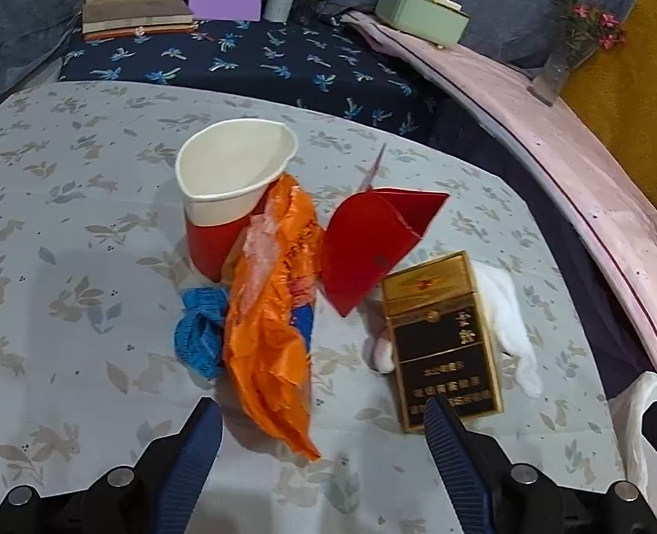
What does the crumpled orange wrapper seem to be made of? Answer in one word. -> Plastic
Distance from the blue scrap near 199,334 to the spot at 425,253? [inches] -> 7.8 inches
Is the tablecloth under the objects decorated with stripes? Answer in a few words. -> No, with a leaf pattern.
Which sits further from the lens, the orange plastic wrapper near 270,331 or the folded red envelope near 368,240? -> The folded red envelope
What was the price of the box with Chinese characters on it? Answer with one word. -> Unknown
